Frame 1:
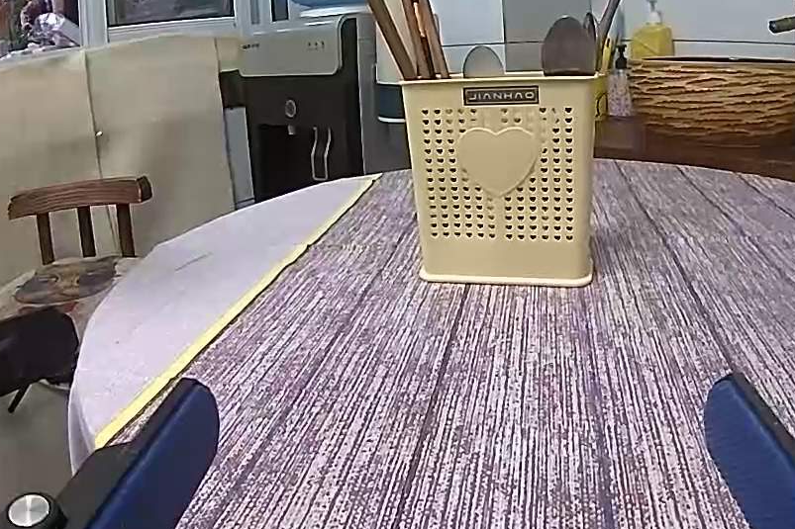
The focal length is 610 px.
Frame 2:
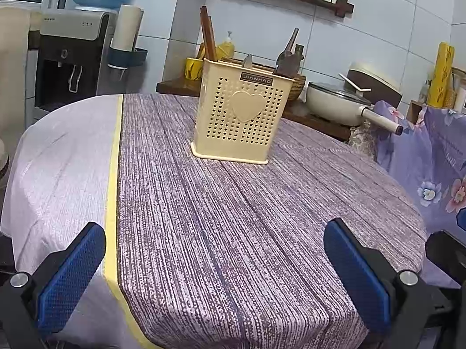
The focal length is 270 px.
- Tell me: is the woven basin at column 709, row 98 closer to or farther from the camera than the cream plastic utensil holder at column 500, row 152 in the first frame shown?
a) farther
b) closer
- a
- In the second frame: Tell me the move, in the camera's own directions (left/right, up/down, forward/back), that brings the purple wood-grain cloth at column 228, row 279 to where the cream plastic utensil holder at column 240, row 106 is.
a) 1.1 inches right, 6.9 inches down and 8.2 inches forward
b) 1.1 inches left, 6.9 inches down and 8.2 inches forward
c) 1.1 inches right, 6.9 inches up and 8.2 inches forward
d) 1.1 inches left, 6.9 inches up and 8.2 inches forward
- c
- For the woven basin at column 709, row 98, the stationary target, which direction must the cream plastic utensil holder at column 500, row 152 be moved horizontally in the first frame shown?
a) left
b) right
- b
